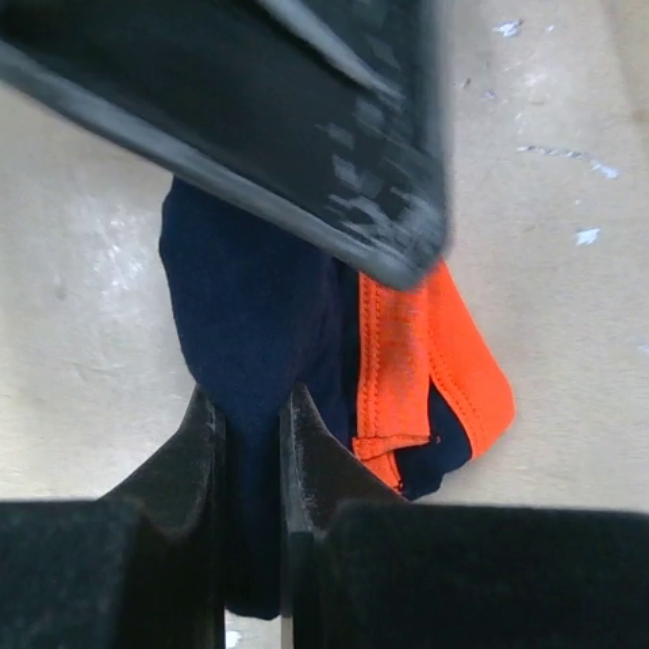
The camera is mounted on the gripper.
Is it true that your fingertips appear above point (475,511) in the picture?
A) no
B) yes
B) yes
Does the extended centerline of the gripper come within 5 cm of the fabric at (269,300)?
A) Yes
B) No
A) Yes
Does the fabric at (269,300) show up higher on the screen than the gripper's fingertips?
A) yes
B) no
A) yes
